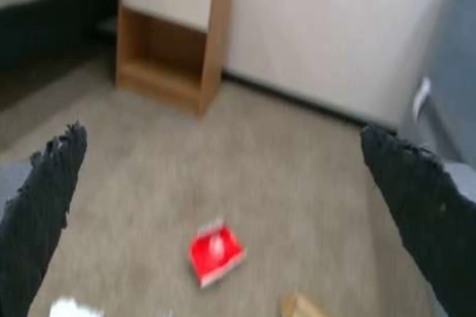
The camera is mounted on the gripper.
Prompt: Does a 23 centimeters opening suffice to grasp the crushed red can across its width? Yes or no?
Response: Yes

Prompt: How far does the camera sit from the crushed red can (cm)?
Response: 82.8 centimeters

